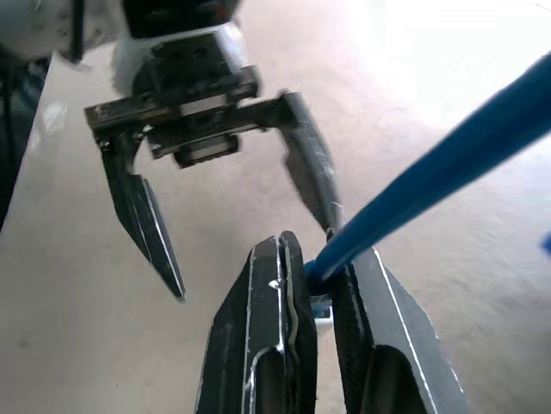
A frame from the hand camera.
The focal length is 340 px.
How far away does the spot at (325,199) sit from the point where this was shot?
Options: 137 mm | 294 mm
137 mm
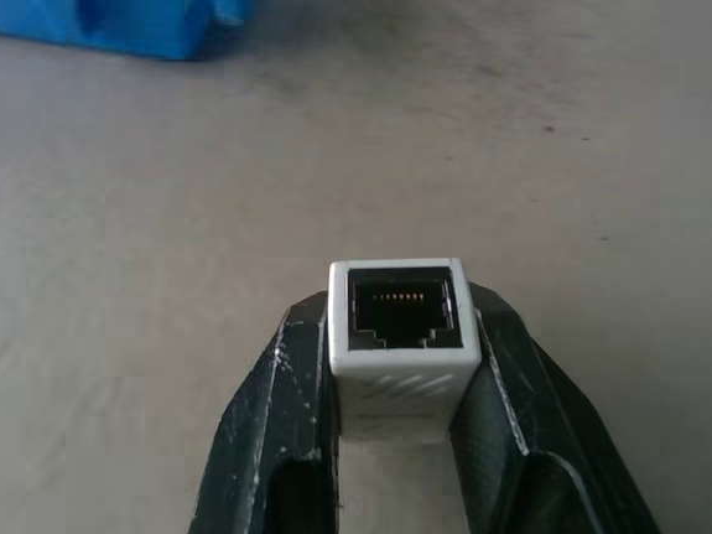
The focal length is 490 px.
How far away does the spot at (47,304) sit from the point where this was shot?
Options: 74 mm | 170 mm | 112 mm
112 mm
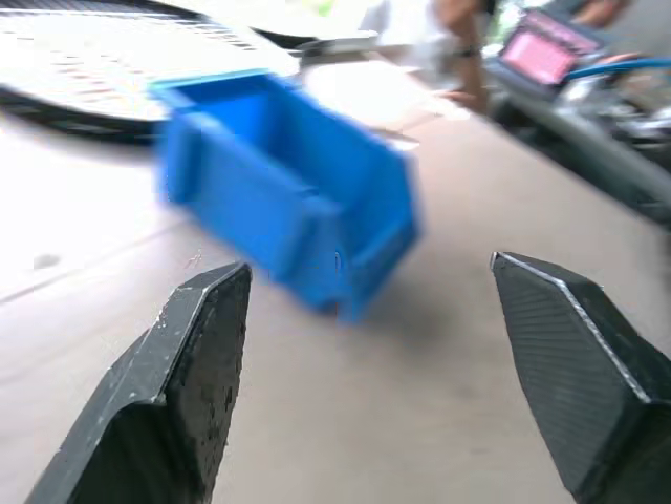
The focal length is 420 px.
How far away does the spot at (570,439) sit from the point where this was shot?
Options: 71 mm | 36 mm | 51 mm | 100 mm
71 mm
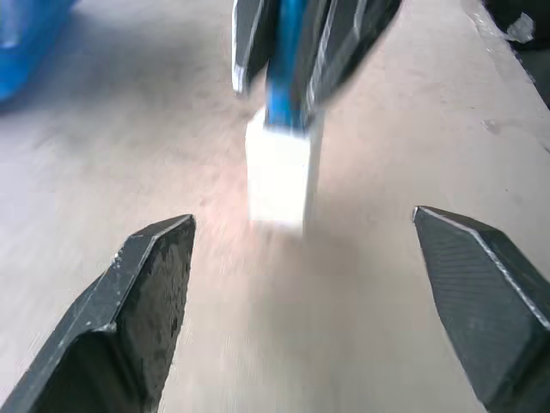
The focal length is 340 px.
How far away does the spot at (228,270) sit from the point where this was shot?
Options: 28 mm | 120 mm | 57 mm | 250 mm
120 mm
